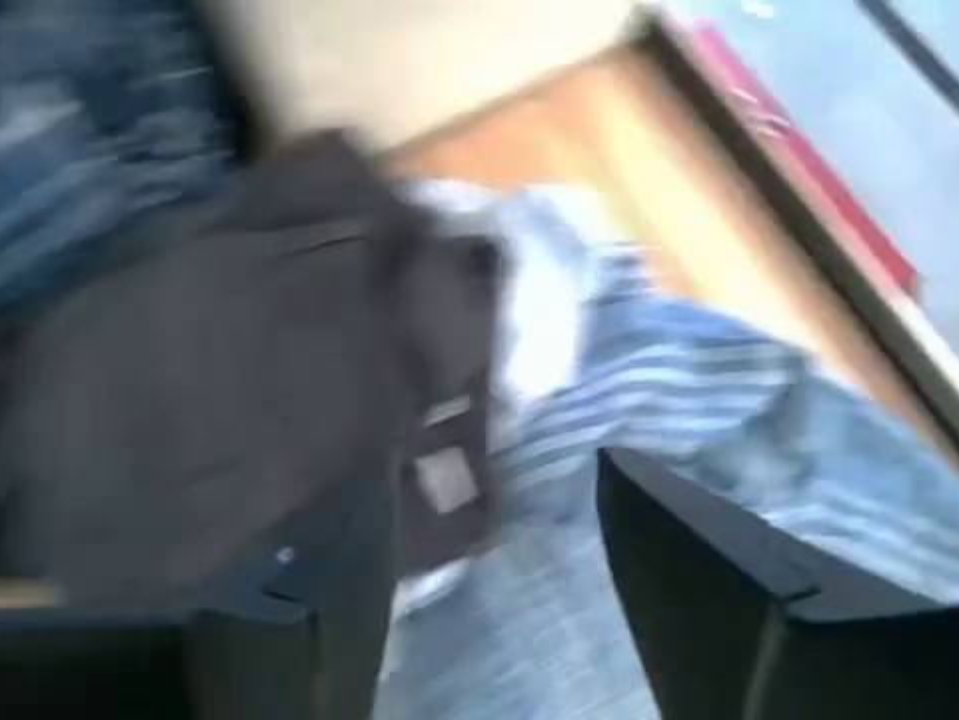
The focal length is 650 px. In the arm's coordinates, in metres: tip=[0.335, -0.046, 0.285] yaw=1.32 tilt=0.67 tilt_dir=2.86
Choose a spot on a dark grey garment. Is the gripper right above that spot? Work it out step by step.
Dark grey garment: pixel (178, 401)
Spot straight below the gripper: (452, 535)
Error right in the picture ≈ -0.138 m
Error up in the picture ≈ 0.063 m
Picture right, in the arm's axes = (cos(yaw), sin(yaw)) = (cos(1.32), sin(1.32)) = (0.248, 0.969)
Picture up, in the arm's axes = (-sin(yaw), cos(yaw)) = (-0.969, 0.248)
Move = error right × picture right + error up × picture up = -0.138 × (0.248, 0.969) + 0.063 × (-0.969, 0.248) = (-0.095, -0.118) m
Goal = tip + move = (0.335, -0.046) + (-0.095, -0.118) = (0.240, -0.164) m
Distance to move = √((-0.095)² + (-0.118)²) = 0.151 m
Lined up (within 0.02 m)? 0.151 ≥ 0.02, so no
